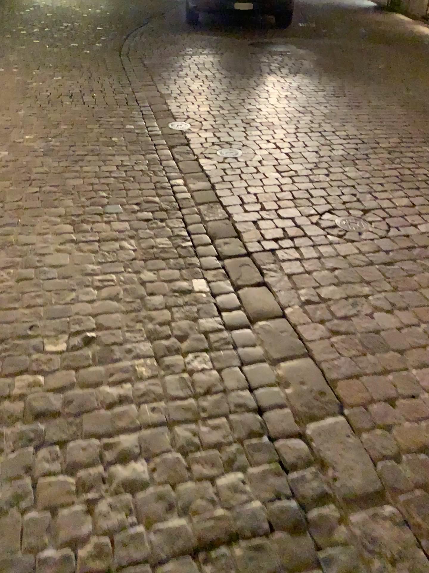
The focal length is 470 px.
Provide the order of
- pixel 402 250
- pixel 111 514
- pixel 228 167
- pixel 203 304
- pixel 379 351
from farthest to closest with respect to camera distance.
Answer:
1. pixel 228 167
2. pixel 402 250
3. pixel 203 304
4. pixel 379 351
5. pixel 111 514

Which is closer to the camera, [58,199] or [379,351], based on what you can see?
[379,351]

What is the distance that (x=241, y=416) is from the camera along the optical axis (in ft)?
5.01

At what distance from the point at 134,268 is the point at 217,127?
2.23m

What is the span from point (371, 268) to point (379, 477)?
113 centimetres

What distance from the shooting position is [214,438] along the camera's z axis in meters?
1.45

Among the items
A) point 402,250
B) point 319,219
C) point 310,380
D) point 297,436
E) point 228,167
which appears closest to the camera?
point 297,436

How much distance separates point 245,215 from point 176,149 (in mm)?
1127

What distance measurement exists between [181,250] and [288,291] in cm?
59

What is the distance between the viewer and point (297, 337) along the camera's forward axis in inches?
73.0

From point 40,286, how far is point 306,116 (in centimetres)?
321

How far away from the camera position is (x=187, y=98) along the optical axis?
4707mm

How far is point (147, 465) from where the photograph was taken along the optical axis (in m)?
1.36

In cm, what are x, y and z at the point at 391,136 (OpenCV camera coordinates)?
(148, -120, 397)

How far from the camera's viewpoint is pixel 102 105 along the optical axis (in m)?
4.42

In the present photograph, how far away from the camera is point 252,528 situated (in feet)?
4.03

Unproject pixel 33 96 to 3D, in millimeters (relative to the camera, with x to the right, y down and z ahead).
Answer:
(-1720, -1755, 4535)

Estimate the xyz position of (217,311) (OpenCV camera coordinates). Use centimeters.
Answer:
(1, 13, 198)

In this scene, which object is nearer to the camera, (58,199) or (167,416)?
(167,416)

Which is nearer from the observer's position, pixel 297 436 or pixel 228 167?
pixel 297 436

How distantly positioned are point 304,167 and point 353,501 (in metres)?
2.47

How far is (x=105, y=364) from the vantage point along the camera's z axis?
5.52ft

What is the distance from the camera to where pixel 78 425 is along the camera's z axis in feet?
4.80
